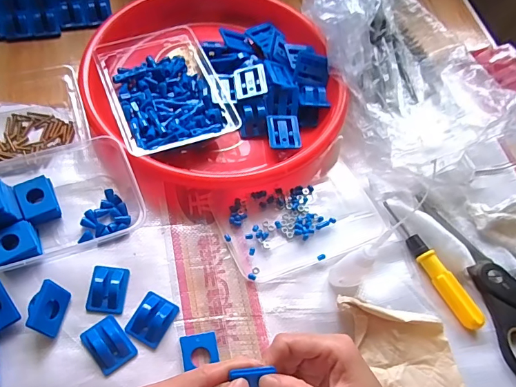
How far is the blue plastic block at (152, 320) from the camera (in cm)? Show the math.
Opposite edges: (165, 298), (138, 341)
True span ≈ 4.6 cm
Span in pixels = √((165 − 138)² + (341 − 298)²) = 51 px
Focal length ≈ 400 px
Depth = focal length × true span / span in pixels = 400 × 4.6 / 51 = 36.1 cm
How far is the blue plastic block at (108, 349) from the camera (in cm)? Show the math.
Opposite edges: (94, 324), (123, 366)
True span ≈ 4.5 cm
Span in pixels = √((123 − 94)² + (366 − 324)²) = 51 px
Depth = focal length × true span / span in pixels = 400 × 4.5 / 51 = 35.3 cm
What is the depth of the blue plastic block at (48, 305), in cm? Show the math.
Opposite edges: (58, 284), (37, 332)
True span ≈ 4.7 cm
Span in pixels = √((58 − 37)² + (332 − 284)²) = 52 px
Depth = focal length × true span / span in pixels = 400 × 4.7 / 52 = 36.2 cm
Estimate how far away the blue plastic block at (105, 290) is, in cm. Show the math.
Opposite edges: (113, 267), (103, 314)
True span ≈ 4.5 cm
Span in pixels = √((113 − 103)² + (314 − 267)²) = 48 px
Depth = focal length × true span / span in pixels = 400 × 4.5 / 48 = 37.5 cm
